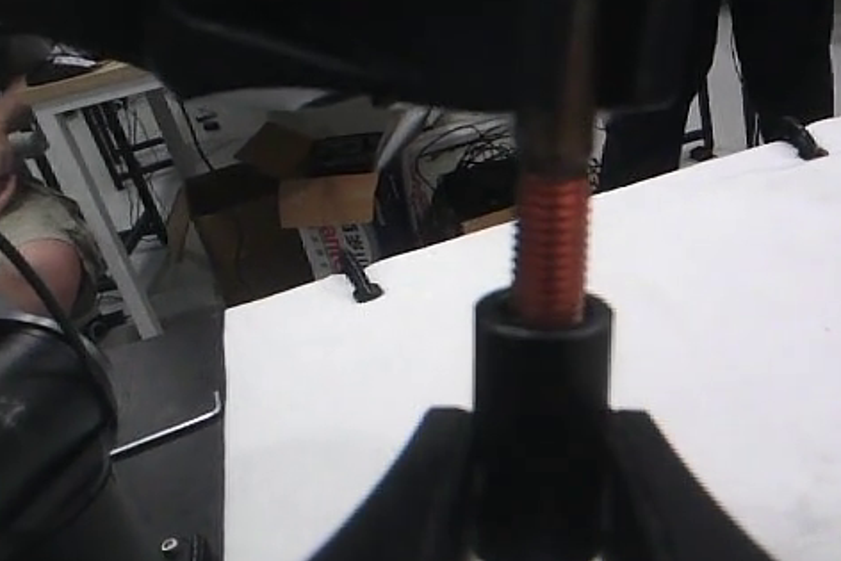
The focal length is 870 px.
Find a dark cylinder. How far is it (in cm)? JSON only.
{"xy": [542, 380], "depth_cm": 10.5}
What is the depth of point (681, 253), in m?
0.666
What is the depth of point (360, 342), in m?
0.642
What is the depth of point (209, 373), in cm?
64.5
